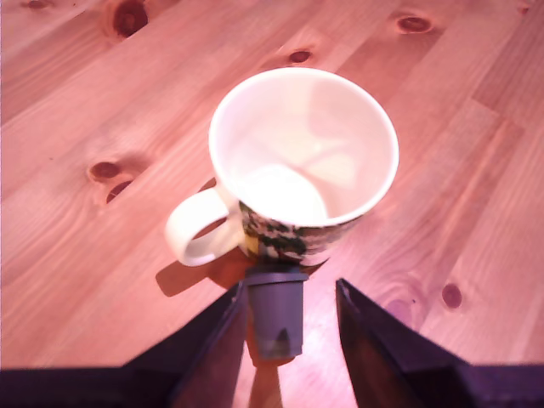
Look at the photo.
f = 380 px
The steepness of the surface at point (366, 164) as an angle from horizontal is 84 deg.
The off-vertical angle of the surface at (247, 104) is 7 deg.
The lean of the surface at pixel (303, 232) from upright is 2 deg.
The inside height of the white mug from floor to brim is 75 mm.
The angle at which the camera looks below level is 62 deg.
